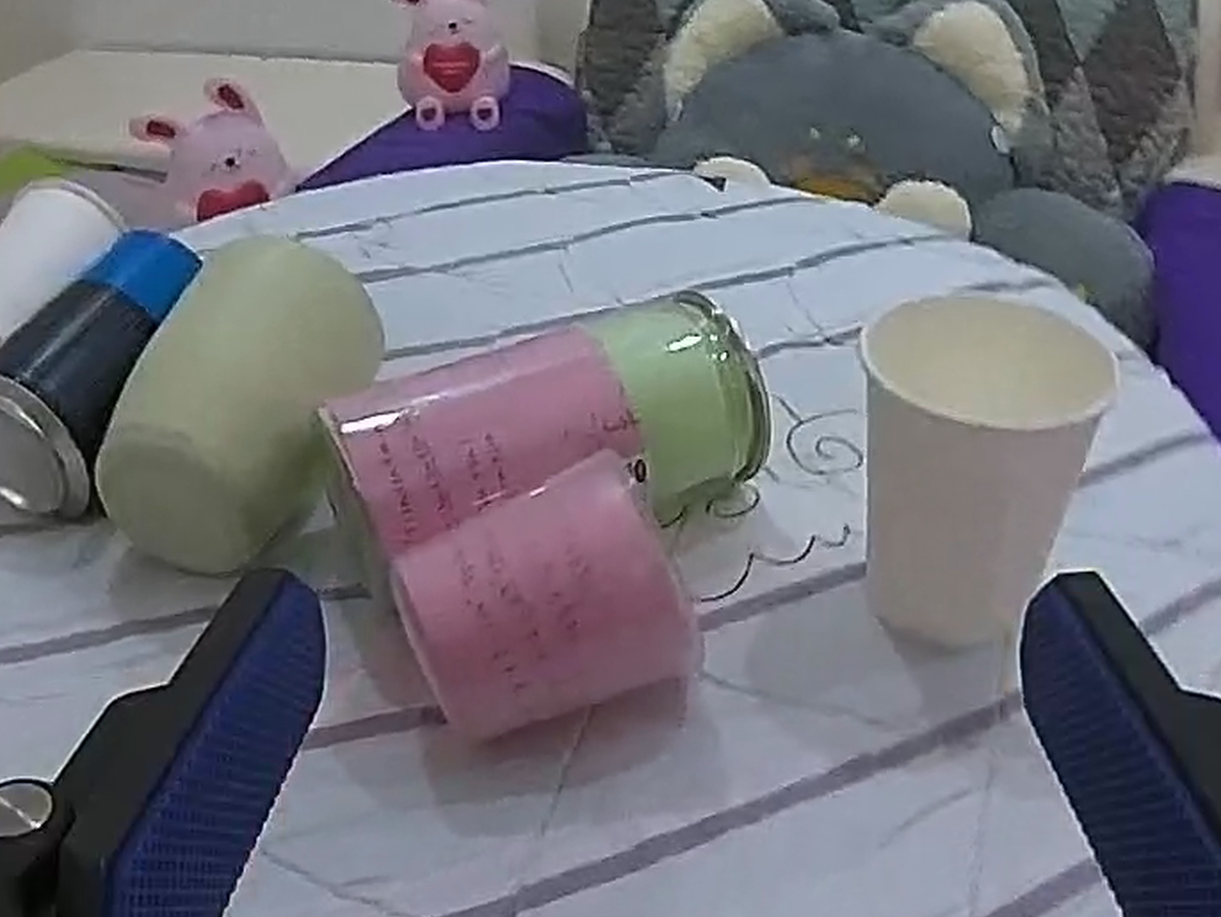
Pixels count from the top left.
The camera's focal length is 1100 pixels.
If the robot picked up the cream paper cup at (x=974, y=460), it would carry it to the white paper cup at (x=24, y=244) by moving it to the left in the frame.
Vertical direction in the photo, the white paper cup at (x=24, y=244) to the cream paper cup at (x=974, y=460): down.
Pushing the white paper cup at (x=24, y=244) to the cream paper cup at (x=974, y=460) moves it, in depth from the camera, closer
